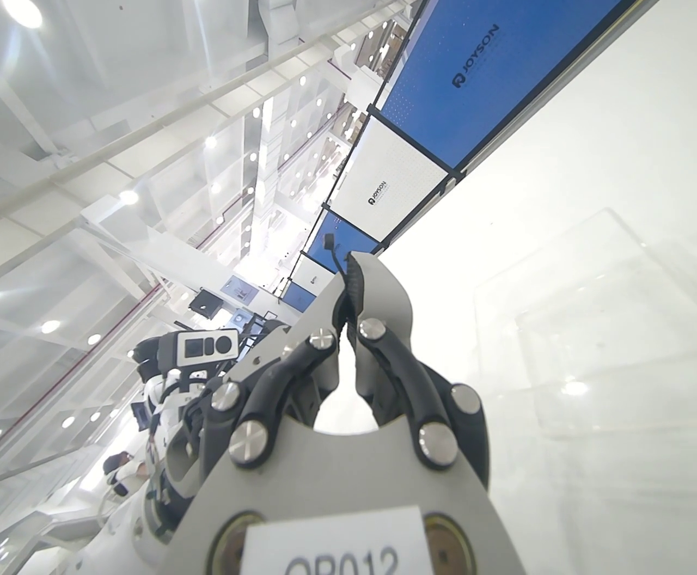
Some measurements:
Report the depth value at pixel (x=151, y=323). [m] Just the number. 6.80
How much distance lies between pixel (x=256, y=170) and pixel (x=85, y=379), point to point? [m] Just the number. 6.92
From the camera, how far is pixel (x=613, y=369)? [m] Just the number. 0.13
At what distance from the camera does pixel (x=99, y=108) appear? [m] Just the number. 4.16
